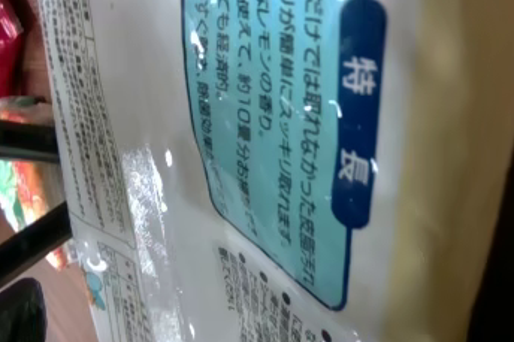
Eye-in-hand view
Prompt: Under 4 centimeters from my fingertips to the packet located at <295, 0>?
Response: No.

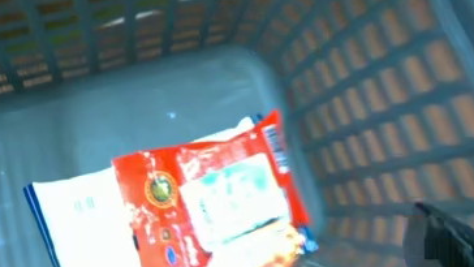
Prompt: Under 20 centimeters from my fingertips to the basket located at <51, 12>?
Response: No.

